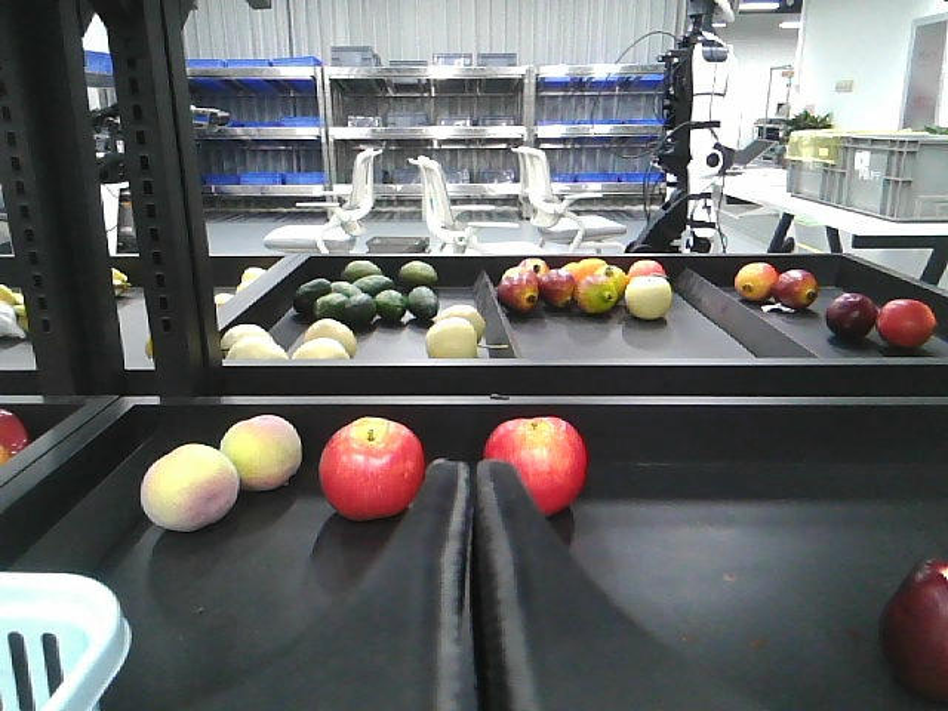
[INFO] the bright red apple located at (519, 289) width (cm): 7
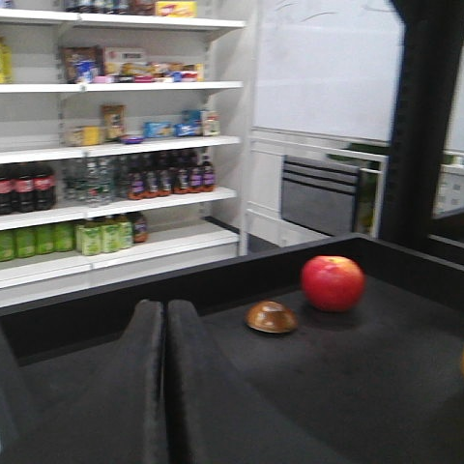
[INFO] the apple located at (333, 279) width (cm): 9
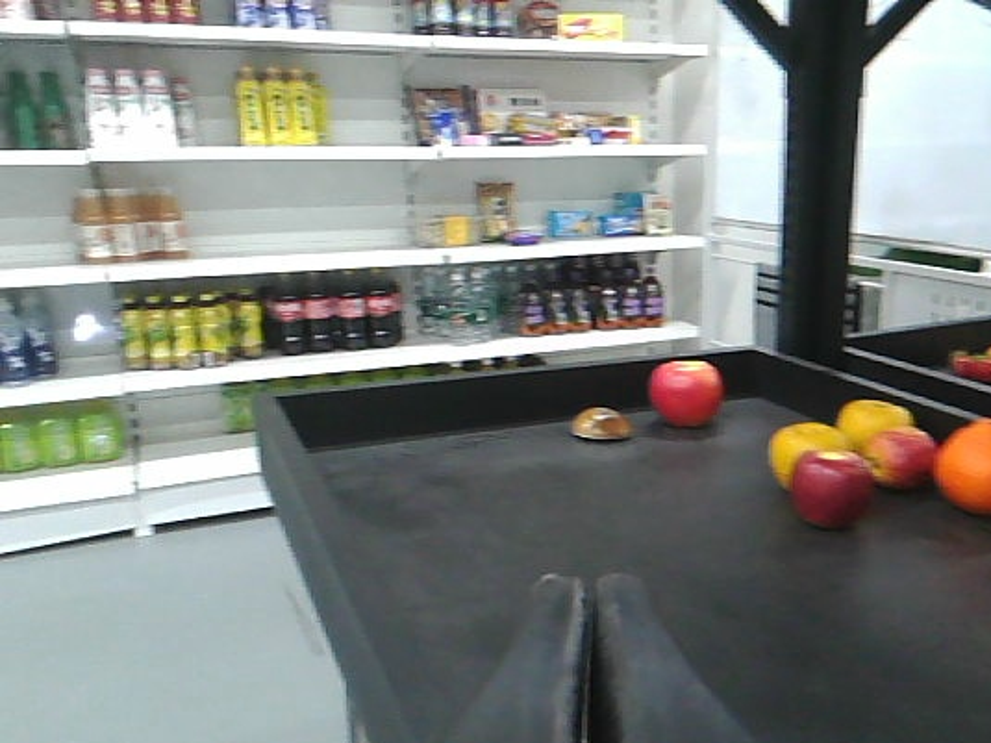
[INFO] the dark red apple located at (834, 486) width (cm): 8
